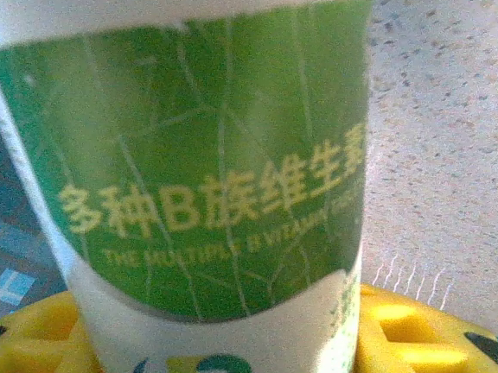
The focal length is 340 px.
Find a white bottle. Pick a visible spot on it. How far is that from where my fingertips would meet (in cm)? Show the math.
Where the fingertips would meet: pixel (231, 293), depth ≈ 9.3 cm
White bottle: pixel (202, 180), depth ≈ 4.1 cm
Forward = object depth - fingertip depth = 4.1 - 9.3 = -5.2 cm
Right of the fingertips ≈ -0.4 cm
Down from the fingertips ≈ -3.3 cm
Total distance = √(forward² + right² + down²) = √((-5.2)² + (-0.4)² + (-3.3)²) = 6.2 cm
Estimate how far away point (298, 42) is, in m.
0.040
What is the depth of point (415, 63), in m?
0.114
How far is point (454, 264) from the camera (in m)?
0.262
